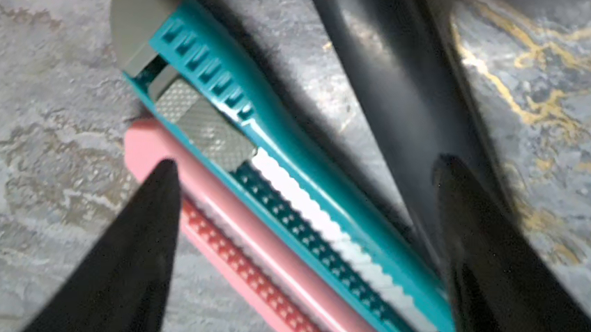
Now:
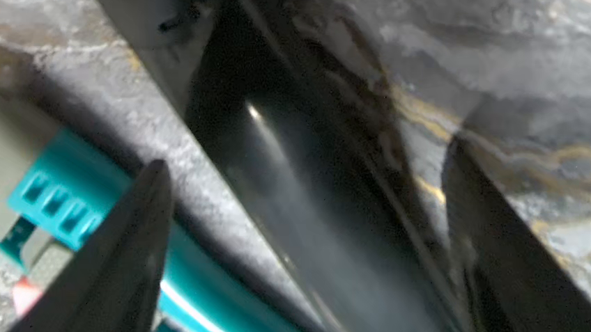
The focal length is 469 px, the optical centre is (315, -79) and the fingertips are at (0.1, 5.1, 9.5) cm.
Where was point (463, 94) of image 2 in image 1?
out of view
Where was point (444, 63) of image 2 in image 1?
out of view
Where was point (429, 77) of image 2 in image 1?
out of view
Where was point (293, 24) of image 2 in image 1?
out of view
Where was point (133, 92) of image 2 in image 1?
out of view
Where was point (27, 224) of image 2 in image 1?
[160, 62]
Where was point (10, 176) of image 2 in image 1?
[155, 20]
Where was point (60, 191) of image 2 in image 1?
[190, 37]
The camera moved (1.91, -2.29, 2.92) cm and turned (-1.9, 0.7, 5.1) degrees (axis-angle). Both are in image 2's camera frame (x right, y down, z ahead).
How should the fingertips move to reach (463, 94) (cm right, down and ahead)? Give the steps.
Same point in image 1: out of view, so can't triangulate
Estimated depth ≈ 8.2 cm
Right of the camera ≈ 2.6 cm
Down from the camera ≈ 2.8 cm
From the fingertips = (right, down, depth) − fingertips = (2.6, 2.8, 8.2) − (0.1, 5.1, 9.5) = (2.5, -2.3, -1.3) cm
Between the fingers? no
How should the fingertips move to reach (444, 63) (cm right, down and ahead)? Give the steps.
Same point in image 1: out of view, so can't triangulate
Estimated depth ≈ 8.1 cm
Right of the camera ≈ 2.2 cm
Down from the camera ≈ 2.3 cm
From the fingertips = (right, down, depth) − fingertips = (2.2, 2.3, 8.1) − (0.1, 5.1, 9.5) = (2.1, -2.8, -1.4) cm
Between the fingers? no
